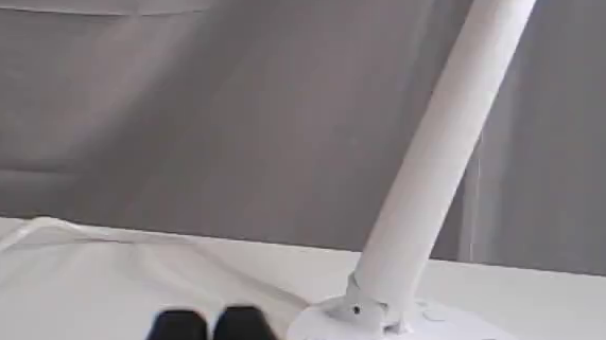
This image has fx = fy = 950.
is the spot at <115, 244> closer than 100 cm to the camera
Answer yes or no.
Yes.
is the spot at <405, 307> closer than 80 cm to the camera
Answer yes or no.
Yes.
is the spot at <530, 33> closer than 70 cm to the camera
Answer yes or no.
No.
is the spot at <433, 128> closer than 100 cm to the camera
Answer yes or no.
Yes.
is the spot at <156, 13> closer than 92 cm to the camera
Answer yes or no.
No.
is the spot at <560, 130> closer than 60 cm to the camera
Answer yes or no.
No.
